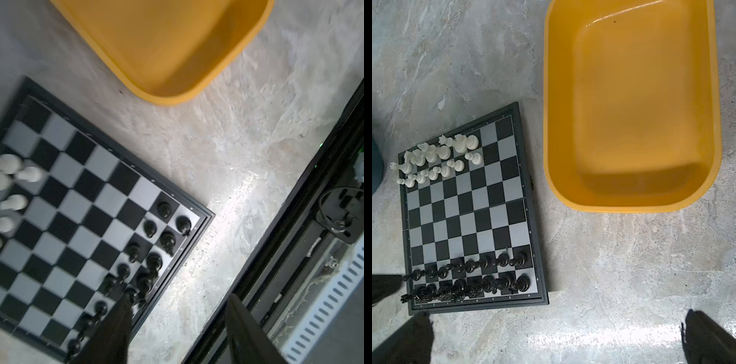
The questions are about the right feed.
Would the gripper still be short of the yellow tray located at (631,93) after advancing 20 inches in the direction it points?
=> No
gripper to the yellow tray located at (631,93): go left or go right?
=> Right for the yellow tray located at (631,93).
